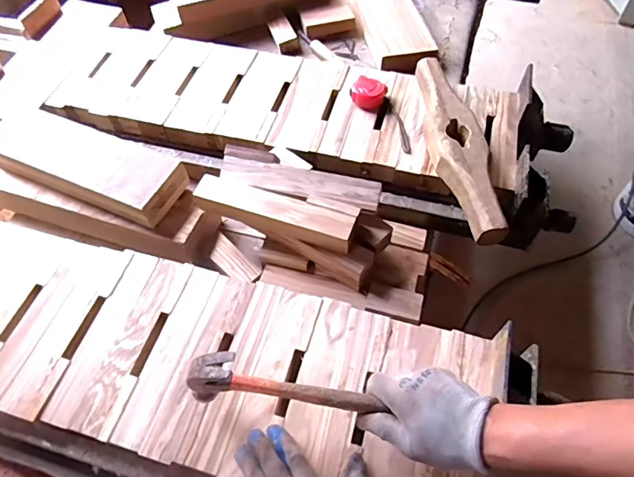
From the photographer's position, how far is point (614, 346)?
4.699 ft

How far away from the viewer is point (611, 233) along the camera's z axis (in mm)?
1655

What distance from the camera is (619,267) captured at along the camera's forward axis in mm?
1596

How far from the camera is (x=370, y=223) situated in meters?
0.699

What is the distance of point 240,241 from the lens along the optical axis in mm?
814

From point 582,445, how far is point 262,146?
637 mm

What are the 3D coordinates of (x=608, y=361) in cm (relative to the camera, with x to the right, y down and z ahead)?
(90.9, 38.4, 141.5)

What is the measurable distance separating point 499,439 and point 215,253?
50.0cm

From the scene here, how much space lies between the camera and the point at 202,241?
2.476ft

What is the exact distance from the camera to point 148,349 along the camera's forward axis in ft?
2.006

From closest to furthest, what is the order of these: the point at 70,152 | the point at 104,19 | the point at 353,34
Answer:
the point at 70,152 < the point at 104,19 < the point at 353,34

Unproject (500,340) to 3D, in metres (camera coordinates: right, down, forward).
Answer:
(0.236, 0.131, 0.585)

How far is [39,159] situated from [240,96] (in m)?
0.362

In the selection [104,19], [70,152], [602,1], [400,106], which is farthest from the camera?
[602,1]

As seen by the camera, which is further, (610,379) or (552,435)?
(610,379)

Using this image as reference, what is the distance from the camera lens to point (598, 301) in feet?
4.988

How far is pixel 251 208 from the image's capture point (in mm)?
683

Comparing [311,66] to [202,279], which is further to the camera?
[311,66]

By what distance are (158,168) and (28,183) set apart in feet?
0.820

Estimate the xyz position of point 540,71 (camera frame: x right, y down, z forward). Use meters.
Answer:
(1.096, -0.817, 2.226)

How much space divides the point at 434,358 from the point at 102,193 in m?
0.542

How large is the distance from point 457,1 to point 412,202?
2.341 feet

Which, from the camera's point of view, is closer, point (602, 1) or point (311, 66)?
point (311, 66)
